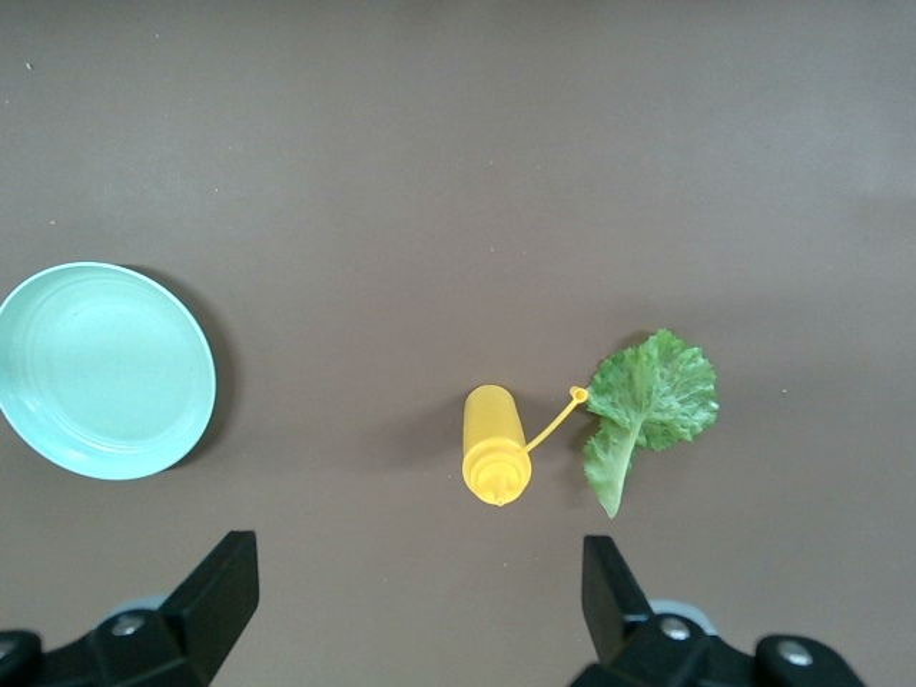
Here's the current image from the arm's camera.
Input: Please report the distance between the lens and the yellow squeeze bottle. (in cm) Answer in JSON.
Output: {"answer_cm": 36.9}
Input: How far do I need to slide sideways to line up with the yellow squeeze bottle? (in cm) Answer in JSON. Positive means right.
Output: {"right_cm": 3.6}
